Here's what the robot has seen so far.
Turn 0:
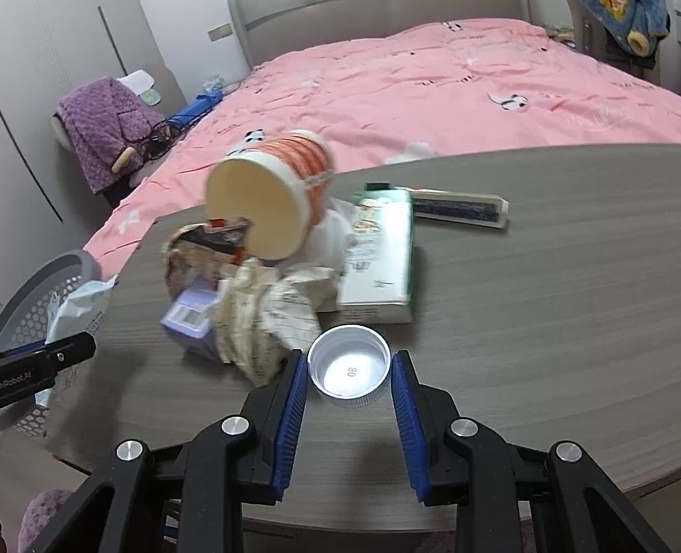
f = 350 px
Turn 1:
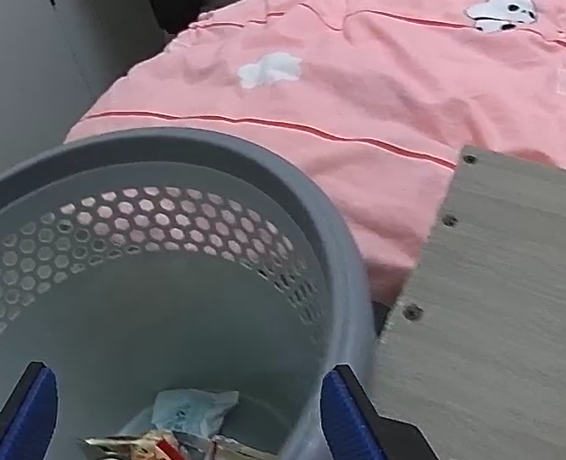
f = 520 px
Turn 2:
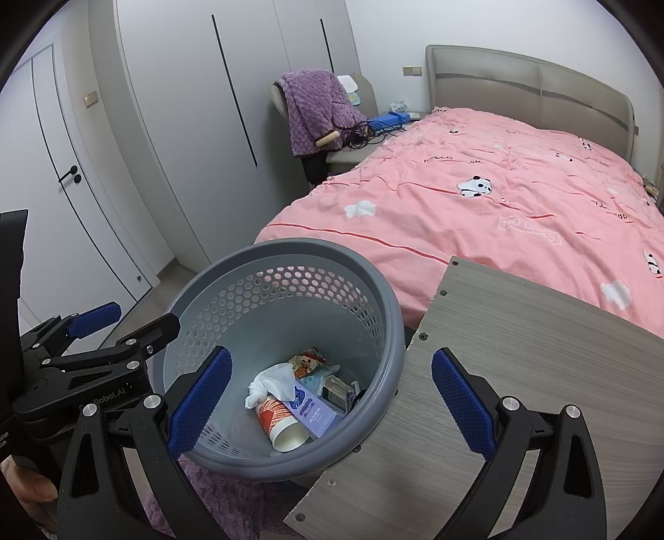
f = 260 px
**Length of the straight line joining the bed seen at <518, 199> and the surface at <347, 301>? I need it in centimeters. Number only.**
49.3

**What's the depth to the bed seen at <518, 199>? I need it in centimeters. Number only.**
46.2

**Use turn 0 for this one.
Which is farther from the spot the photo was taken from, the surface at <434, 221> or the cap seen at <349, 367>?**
surface at <434, 221>

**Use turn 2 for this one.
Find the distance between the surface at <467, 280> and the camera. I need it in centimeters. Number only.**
24.7

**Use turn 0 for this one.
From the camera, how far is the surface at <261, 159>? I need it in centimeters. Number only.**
18.6

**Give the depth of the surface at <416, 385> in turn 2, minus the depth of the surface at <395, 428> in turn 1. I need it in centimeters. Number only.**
8.7

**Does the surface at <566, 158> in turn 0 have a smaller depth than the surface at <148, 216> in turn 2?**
yes

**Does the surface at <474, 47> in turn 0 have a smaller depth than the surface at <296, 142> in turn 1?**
no

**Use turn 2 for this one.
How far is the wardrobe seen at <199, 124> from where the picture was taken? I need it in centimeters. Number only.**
91.1

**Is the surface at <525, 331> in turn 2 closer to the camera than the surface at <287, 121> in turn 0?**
yes

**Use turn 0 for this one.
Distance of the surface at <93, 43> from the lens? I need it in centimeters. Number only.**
131.7

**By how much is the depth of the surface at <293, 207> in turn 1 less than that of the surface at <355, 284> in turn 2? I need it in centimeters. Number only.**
3.9

